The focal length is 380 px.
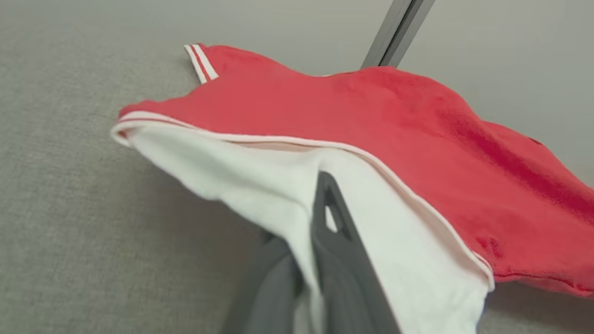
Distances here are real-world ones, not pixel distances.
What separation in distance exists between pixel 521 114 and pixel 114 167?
2.618ft

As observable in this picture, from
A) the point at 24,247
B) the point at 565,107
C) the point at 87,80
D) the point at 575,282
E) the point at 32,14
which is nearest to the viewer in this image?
the point at 24,247

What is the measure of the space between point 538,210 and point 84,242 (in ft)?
0.896

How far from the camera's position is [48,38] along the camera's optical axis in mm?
288

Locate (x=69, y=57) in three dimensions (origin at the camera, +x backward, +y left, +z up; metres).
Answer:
(-0.275, 0.164, 0.080)

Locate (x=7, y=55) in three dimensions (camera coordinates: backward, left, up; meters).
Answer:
(-0.256, 0.195, 0.075)

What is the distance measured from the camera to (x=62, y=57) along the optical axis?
0.894 feet

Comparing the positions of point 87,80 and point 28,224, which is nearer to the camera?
point 28,224

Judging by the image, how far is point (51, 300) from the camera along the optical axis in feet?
0.485

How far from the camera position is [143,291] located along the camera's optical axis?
161mm

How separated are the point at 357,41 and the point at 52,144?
21.29 inches

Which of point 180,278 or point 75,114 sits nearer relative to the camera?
point 180,278

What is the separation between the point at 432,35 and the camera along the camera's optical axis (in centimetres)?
64.7

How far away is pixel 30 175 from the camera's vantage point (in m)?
0.187

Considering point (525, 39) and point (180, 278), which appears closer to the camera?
point (180, 278)

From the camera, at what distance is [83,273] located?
0.159 m

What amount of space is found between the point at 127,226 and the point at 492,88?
73.3cm

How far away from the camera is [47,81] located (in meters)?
0.246

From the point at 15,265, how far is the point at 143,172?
0.072m

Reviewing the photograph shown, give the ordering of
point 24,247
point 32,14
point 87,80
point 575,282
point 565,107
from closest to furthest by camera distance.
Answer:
point 24,247, point 575,282, point 87,80, point 32,14, point 565,107

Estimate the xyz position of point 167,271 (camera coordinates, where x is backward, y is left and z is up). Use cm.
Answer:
(-17.1, 5.7, -4.6)

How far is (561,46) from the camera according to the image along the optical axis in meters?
0.657

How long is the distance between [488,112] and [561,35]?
0.612 ft
